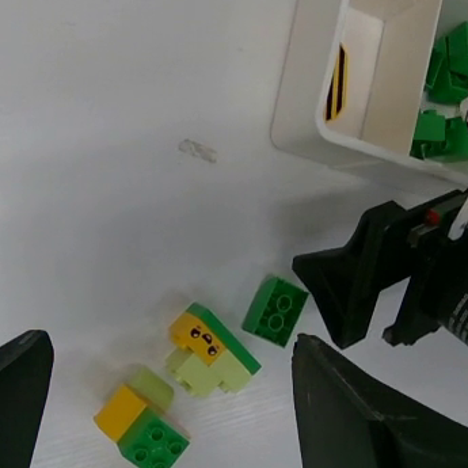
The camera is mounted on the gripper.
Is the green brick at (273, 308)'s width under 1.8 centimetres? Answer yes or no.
No
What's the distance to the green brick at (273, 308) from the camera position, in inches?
16.2 inches
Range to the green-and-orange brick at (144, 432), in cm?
32.9 centimetres
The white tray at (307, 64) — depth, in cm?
35.8 centimetres
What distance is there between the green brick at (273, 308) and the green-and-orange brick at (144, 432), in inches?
5.7 inches
